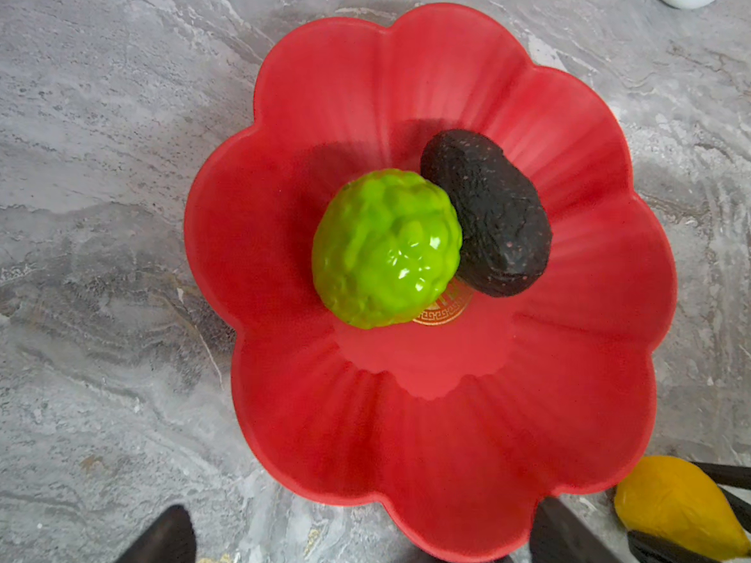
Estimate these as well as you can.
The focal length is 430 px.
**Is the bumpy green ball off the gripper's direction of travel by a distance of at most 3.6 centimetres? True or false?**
True

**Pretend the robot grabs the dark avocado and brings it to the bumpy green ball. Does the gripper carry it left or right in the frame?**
left

